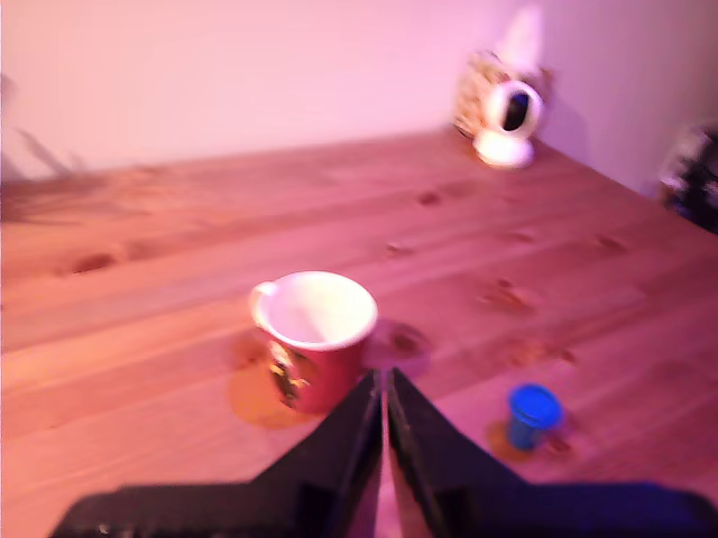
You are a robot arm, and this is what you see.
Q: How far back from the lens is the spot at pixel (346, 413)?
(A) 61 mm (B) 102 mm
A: B
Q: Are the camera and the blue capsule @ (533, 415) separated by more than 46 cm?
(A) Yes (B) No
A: B
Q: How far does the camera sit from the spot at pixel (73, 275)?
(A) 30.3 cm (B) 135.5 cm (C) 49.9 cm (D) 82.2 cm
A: C
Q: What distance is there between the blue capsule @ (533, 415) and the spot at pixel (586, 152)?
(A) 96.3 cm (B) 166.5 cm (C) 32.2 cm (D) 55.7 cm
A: A
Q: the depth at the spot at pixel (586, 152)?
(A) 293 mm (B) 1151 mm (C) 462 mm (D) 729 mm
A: B
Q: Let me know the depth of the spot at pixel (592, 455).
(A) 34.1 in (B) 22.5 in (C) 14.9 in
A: C
